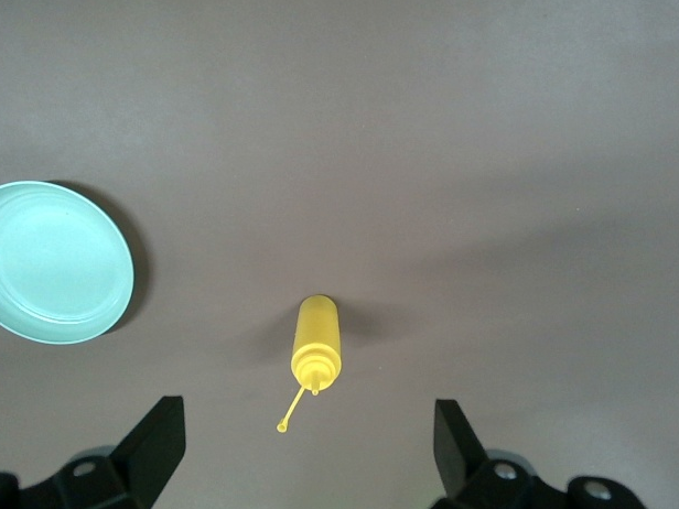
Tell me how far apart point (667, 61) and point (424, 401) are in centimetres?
49.5

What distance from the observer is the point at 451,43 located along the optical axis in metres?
0.456

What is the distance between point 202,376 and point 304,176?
297 millimetres

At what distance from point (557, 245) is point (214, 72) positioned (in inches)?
17.67

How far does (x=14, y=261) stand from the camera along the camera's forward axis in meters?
0.508

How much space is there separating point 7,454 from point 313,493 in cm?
43.1

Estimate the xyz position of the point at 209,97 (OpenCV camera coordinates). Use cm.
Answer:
(-14.3, -17.3, 46.8)

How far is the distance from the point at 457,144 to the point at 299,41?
209 millimetres

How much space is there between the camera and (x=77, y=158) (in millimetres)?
484

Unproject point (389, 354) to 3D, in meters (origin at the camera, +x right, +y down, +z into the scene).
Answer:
(0.066, 0.130, 0.558)

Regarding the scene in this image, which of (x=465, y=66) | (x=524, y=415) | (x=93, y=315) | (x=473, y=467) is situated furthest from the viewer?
(x=524, y=415)

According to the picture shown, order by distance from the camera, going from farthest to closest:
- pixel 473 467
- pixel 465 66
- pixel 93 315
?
pixel 93 315
pixel 465 66
pixel 473 467

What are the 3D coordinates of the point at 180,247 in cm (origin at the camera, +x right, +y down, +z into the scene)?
(-19.2, -0.9, 51.5)

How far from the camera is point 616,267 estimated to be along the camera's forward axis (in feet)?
1.740

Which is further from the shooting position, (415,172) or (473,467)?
(415,172)

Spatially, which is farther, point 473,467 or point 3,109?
point 3,109

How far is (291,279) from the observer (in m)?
0.527

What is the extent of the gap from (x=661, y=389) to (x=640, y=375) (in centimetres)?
4.0

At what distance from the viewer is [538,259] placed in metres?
0.525

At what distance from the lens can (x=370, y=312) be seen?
0.541 metres

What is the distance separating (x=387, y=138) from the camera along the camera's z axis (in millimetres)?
482

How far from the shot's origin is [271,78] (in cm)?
46.4

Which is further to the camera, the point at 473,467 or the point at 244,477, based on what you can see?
the point at 244,477
